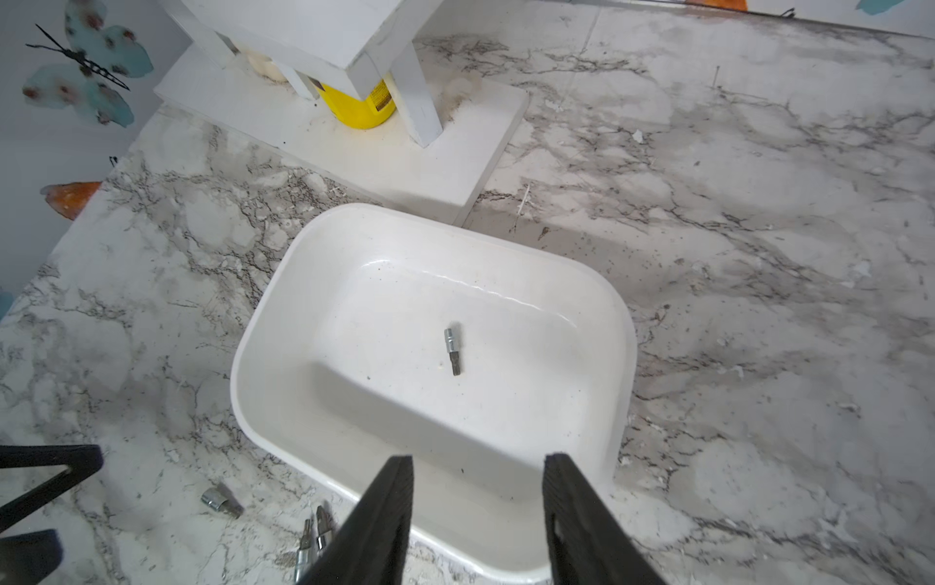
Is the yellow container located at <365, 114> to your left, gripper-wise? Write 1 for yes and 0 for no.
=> 1
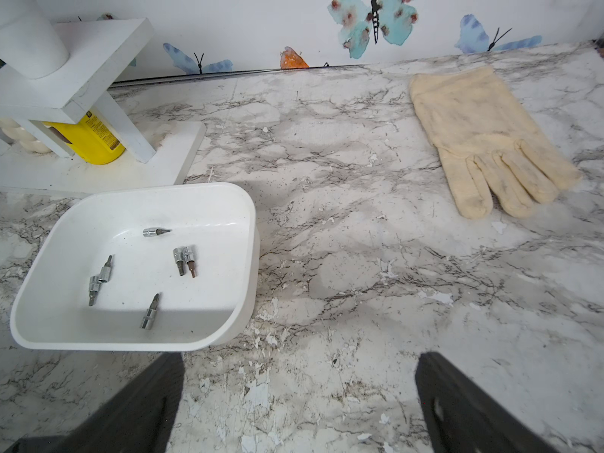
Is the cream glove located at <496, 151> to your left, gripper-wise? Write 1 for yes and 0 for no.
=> 0
